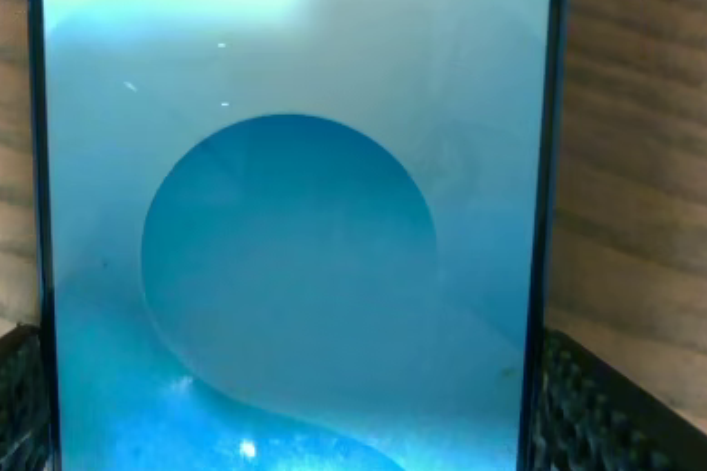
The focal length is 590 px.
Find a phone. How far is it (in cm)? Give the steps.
Location: (297, 62)
Edges: (37, 196), (551, 196)
Span in the image = 551 - 37 = 514 px
Real span ≈ 7.5 cm
Depth = focal length × real span / span in the image = 590 × 7.5 / 514 = 8.6 cm
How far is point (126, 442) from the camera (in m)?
0.090
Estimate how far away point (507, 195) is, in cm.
8.6
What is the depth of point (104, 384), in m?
0.089
